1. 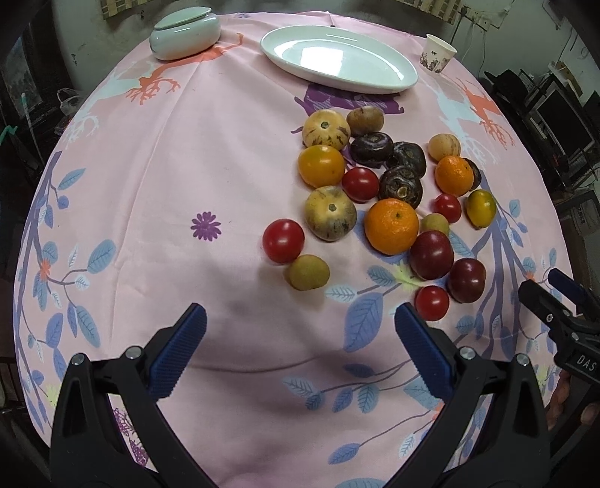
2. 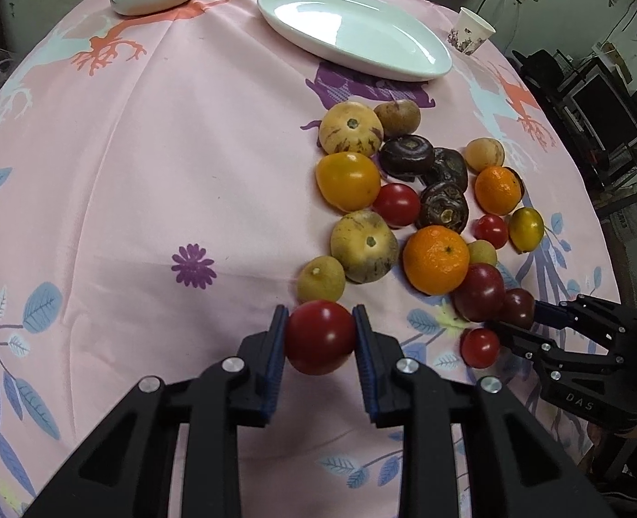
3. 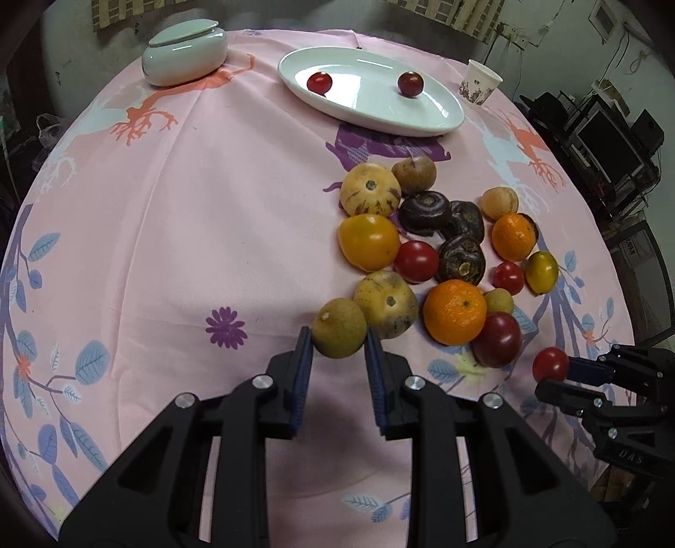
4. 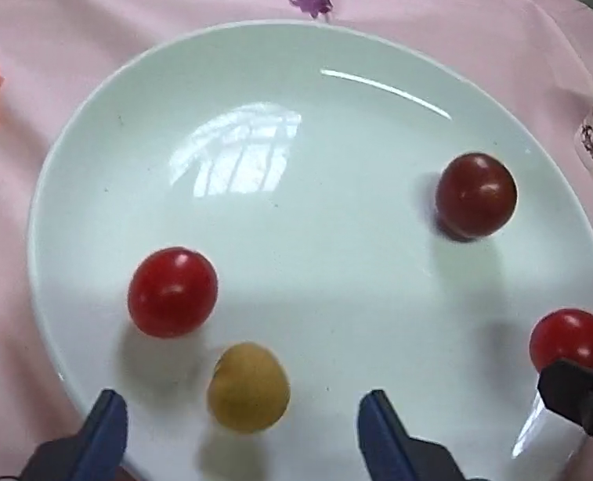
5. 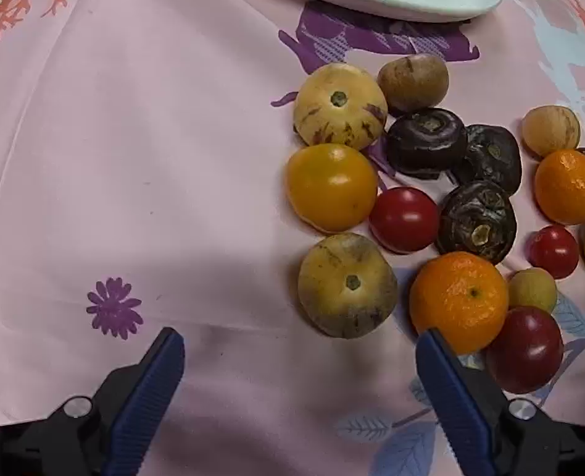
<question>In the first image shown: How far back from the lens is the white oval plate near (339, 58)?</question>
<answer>29.9 cm.</answer>
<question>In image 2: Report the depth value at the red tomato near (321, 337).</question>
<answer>10.5 cm.</answer>
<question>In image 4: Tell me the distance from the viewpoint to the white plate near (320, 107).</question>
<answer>24.7 cm.</answer>
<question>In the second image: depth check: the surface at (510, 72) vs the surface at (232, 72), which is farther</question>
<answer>The surface at (510, 72).</answer>
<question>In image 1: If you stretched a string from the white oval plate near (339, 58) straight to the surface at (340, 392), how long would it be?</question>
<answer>45.0 cm.</answer>
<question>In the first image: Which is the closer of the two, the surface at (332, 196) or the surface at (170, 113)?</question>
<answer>The surface at (332, 196).</answer>
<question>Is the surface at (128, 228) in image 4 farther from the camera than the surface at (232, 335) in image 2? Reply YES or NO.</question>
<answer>YES.</answer>
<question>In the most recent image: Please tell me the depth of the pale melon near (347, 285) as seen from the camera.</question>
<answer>14.4 cm.</answer>
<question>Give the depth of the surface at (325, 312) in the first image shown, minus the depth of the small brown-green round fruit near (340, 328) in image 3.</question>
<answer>5.2 cm.</answer>
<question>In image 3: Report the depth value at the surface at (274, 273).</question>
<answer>16.9 cm.</answer>
